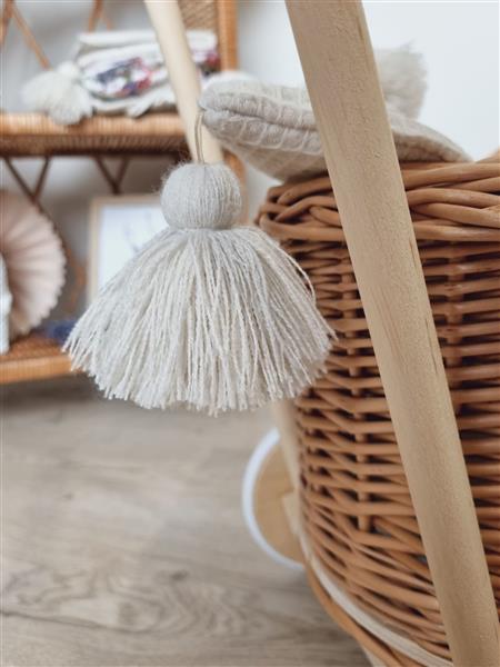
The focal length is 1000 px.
Prompt: How wide must the gripper open to fit around the cream tassel seen at x=205, y=310 in inches? A rough figure will do. Just the number.
Response: 4

Prompt: With the gripper opened to 0.8 inches, will the tassel round top knob fit between the fingers? Answer yes or no.
Response: no

Prompt: Can you tell me whether the white framed print or the tassel round top knob is closer to the camera?
Response: tassel round top knob

